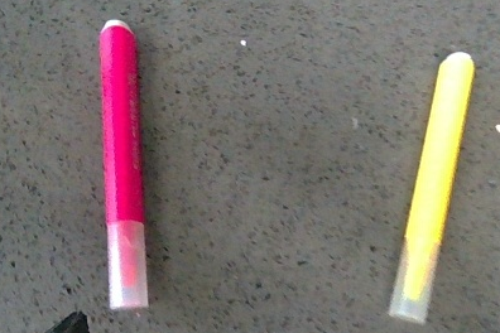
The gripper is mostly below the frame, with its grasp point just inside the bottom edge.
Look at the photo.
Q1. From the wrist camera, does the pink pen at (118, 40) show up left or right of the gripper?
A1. left

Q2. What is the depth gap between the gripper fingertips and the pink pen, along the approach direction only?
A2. 157mm

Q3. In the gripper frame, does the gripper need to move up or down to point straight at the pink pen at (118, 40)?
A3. up

